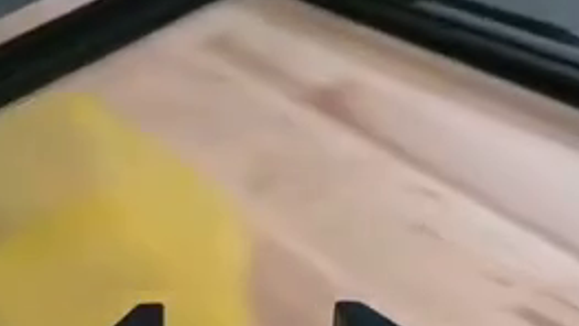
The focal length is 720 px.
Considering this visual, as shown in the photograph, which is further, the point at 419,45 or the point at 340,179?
the point at 419,45

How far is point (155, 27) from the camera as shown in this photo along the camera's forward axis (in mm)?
608

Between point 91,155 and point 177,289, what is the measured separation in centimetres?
11.5

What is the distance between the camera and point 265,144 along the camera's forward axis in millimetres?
451

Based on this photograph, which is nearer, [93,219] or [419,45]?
[93,219]

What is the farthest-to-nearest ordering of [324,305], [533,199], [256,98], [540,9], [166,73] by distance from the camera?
[540,9], [166,73], [256,98], [533,199], [324,305]

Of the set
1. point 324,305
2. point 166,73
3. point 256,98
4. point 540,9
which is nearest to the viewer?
point 324,305

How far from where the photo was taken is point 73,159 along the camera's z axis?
1.382 feet

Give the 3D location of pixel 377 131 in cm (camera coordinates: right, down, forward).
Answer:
(5.1, -1.9, 44.4)

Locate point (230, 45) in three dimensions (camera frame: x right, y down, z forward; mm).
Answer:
(-48, -92, 565)

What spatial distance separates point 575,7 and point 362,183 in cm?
212.3

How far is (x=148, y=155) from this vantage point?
1.158 ft

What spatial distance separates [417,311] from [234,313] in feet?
0.270

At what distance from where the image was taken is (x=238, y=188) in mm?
419

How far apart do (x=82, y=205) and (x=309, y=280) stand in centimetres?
15.7

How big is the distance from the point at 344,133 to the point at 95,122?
15.0 cm

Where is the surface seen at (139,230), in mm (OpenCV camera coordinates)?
(-85, 38, 398)

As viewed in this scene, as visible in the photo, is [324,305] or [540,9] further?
[540,9]

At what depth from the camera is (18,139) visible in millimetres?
401

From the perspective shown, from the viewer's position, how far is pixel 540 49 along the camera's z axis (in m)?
0.468

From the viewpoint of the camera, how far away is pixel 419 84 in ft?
1.565

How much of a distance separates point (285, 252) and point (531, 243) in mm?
118

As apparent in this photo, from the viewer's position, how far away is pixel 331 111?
46.9 centimetres
